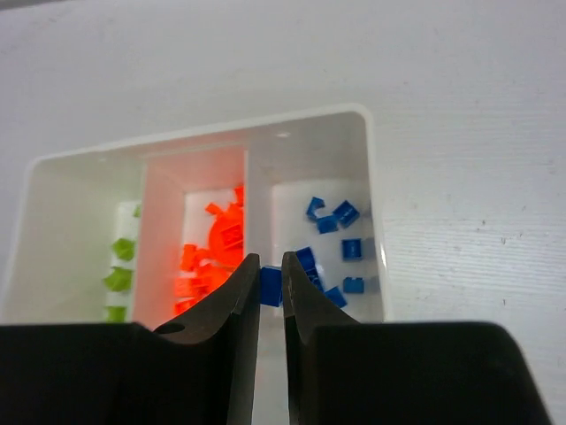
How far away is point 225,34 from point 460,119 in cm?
25.7

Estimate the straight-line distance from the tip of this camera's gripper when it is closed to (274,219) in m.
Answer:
0.153

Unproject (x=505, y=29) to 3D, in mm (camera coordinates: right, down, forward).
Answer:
(190, -159, 297)

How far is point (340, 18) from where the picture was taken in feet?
1.129

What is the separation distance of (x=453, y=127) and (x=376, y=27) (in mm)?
126

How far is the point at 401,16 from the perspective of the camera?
327 millimetres

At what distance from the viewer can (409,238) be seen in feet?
0.898

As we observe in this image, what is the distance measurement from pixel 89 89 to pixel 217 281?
0.299 metres

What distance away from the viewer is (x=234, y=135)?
9.36 inches

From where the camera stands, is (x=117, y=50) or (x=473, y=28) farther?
(x=117, y=50)

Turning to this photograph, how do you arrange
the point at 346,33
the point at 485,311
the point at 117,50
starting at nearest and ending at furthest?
the point at 485,311, the point at 346,33, the point at 117,50

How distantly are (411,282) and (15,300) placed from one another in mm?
293

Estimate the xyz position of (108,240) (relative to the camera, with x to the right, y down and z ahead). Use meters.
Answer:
(-0.171, 0.025, 0.338)

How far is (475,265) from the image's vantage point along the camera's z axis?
257 millimetres

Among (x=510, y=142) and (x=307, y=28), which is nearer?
(x=510, y=142)

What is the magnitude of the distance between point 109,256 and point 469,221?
1.052 ft

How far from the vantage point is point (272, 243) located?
29.5 centimetres

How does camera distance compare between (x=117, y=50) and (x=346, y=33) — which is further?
(x=117, y=50)

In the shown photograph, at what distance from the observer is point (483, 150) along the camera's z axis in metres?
0.276

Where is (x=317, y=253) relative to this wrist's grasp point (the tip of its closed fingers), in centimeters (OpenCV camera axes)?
(3.2, 1.2, 13.5)

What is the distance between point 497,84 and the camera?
28.7 cm

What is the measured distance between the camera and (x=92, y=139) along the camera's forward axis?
389 millimetres

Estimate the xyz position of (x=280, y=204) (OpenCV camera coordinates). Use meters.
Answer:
(-0.003, -0.009, 0.304)

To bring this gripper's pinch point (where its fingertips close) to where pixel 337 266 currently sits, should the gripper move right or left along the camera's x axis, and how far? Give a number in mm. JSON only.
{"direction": "right", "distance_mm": 47}

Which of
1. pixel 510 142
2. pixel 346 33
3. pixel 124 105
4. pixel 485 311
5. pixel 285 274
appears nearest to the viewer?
pixel 285 274

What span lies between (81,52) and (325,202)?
1.226 ft

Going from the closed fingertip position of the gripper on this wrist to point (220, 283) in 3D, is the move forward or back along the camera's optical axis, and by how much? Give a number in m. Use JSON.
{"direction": "forward", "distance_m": 0.129}
